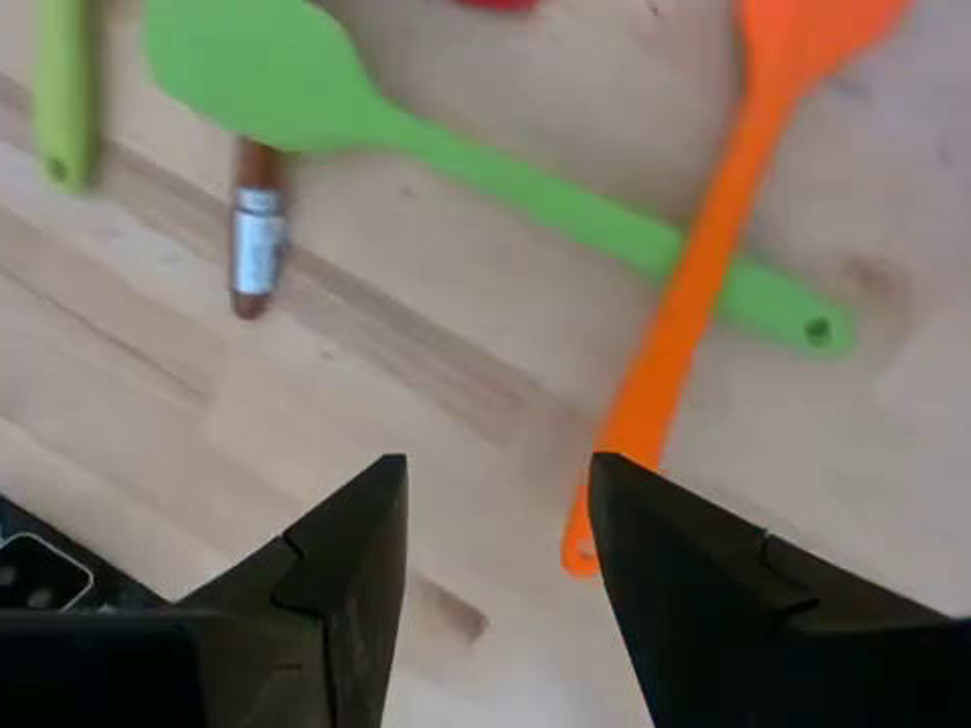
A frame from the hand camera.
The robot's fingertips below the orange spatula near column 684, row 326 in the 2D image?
Yes.
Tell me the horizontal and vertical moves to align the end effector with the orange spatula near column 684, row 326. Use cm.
Right: 5.3 centimetres / up: 0.7 centimetres.
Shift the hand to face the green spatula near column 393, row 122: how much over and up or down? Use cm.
Left: 2.1 centimetres / up: 5.6 centimetres.
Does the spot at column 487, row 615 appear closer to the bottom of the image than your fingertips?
Yes.
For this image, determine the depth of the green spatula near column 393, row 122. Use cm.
Roughly 16.9 centimetres.
